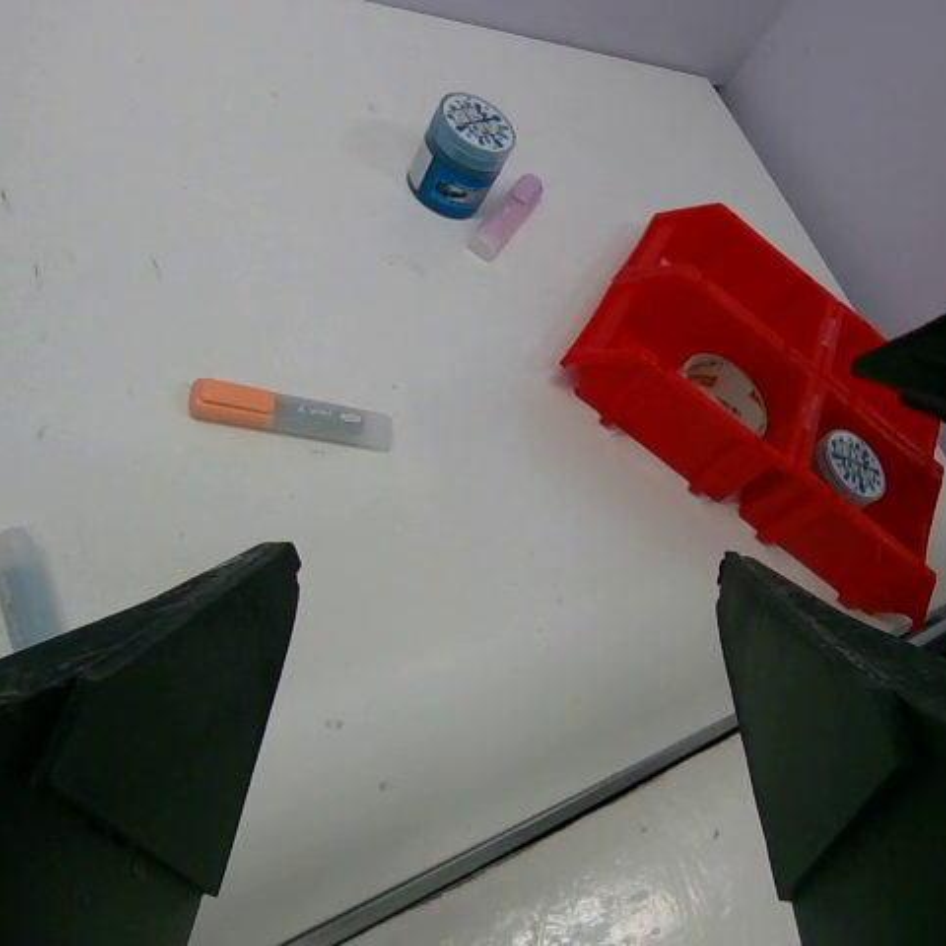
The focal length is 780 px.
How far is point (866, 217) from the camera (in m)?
0.901
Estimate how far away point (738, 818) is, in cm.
47.8
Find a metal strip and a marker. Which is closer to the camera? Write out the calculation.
Metal strip: at (452, 872), depth ≈ 38.9 cm
Marker: at (221, 403), depth ≈ 43.0 cm
Compare the depths: 38.9 < 43.0
Closer: metal strip
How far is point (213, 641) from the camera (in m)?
0.113
